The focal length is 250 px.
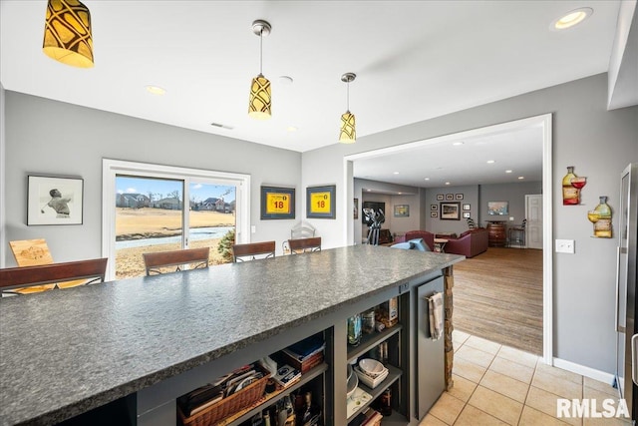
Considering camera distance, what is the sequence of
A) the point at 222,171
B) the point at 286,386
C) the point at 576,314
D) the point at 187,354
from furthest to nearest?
1. the point at 222,171
2. the point at 576,314
3. the point at 286,386
4. the point at 187,354

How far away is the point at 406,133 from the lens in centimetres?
333

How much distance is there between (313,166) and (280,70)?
2.53 meters

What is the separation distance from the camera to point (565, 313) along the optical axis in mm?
2180

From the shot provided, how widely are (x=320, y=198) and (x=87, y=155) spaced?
3.06m

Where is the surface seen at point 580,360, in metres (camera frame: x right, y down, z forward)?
(2.22, 1.25, 2.11)

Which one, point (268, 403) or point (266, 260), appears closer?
point (268, 403)

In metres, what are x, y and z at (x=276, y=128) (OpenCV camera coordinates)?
(-0.59, -1.17, 3.46)

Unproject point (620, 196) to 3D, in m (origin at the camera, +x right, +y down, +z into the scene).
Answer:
(2.30, -0.13, 1.90)

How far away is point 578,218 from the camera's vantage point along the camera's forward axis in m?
2.14

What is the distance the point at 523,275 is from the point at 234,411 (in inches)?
244

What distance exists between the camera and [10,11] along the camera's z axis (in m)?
1.44

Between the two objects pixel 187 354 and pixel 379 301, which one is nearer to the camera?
pixel 187 354

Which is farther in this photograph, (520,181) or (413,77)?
(520,181)

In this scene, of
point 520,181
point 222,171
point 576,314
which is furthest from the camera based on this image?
point 520,181

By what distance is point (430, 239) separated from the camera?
21.1ft

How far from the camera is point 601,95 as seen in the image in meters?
2.05

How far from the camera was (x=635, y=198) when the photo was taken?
4.71 feet

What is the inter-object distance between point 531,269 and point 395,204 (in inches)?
254

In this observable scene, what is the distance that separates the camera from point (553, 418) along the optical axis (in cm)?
167

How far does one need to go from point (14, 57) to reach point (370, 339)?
322cm

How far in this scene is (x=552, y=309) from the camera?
2.23 meters

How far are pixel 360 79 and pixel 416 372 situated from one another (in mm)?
2283
